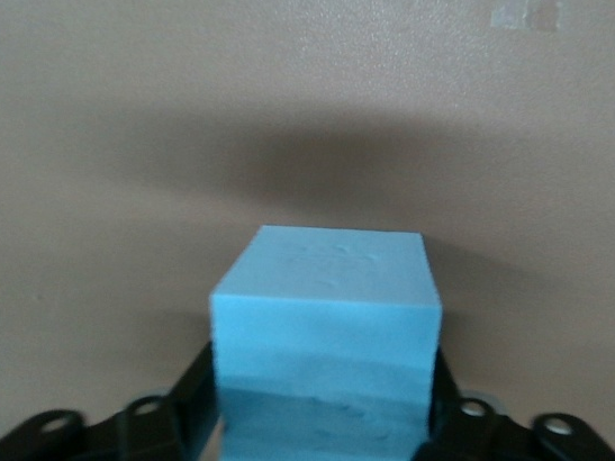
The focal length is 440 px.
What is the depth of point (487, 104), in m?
0.15
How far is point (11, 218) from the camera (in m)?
0.17
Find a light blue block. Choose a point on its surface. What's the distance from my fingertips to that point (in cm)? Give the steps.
Where the fingertips would meet: pixel (323, 360), depth ≈ 16.4 cm
Light blue block: pixel (326, 314), depth ≈ 11.1 cm
Ahead = object depth - fingertip depth = 11.1 - 16.4 = -5.3 cm
Right of the fingertips ≈ 0.4 cm
Down from the fingertips ≈ -3.2 cm
Distance = sqrt(ahead^2 + right^2 + down^2) = sqrt((-5.3)^2 + 0.4^2 + (-3.2)^2) = 6.2 cm
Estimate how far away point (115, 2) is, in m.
0.14
